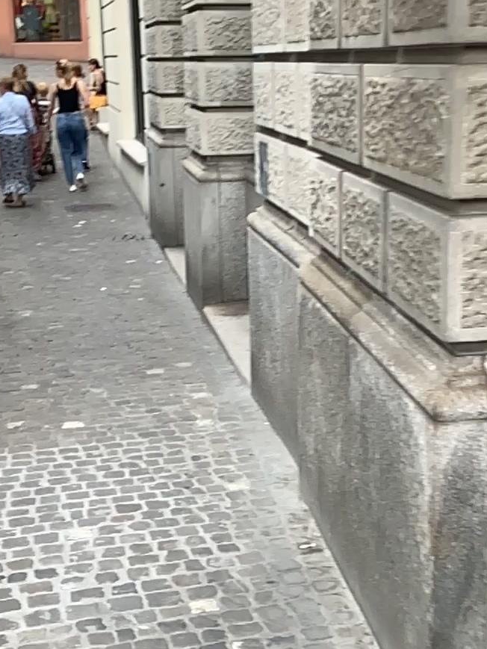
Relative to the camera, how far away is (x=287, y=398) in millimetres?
4506

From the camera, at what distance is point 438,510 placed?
9.03 feet

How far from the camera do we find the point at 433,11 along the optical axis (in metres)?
2.71

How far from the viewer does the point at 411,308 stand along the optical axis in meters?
2.93

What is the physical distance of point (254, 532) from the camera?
4037 millimetres

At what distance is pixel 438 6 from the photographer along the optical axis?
2.67 metres

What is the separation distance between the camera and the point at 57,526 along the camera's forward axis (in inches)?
164

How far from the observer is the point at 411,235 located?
2.88 meters
